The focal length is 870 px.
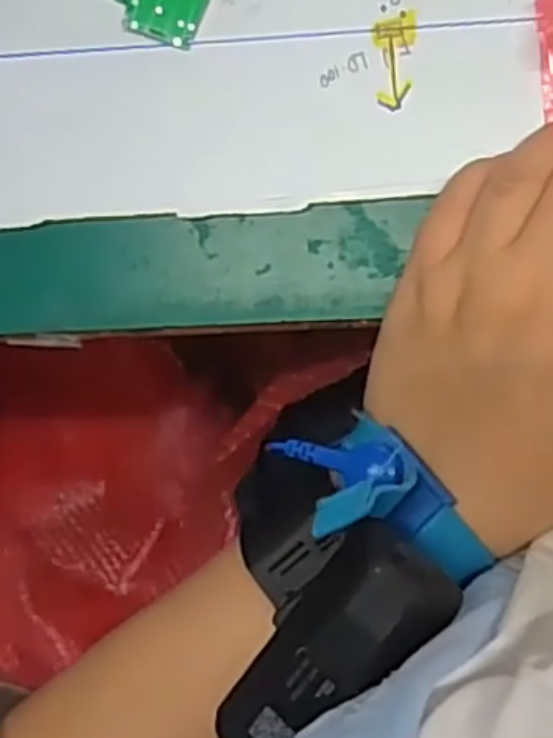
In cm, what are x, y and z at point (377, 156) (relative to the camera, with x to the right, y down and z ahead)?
(3.5, -7.3, 29.0)

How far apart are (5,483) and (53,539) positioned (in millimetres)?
86

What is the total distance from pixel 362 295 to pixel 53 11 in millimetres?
151

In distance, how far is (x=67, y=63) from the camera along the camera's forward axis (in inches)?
12.20

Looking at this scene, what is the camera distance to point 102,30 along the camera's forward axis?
0.306 meters

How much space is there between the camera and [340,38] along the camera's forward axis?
29.0cm

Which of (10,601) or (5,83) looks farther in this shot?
(10,601)

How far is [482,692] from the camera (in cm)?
17.6

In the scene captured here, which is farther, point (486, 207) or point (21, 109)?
point (21, 109)

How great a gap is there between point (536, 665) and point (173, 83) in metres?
0.221

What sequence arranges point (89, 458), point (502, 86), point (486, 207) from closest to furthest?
point (486, 207) → point (502, 86) → point (89, 458)

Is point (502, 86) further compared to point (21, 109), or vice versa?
point (21, 109)

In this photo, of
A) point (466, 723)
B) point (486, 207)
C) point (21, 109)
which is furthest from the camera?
point (21, 109)

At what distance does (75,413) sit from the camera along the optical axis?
0.951 metres

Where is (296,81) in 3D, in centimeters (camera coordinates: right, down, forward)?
(0.7, -9.9, 29.3)

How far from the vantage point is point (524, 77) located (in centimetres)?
27.6

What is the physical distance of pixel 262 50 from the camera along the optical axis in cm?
29.5

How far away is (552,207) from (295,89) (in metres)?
0.104

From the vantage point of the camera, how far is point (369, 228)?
0.965ft

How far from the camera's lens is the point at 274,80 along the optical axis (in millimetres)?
296

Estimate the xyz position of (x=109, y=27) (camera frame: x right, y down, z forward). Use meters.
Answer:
(-0.059, -0.121, 0.306)

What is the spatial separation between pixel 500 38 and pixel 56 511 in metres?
0.750

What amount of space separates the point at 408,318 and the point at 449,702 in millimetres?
118
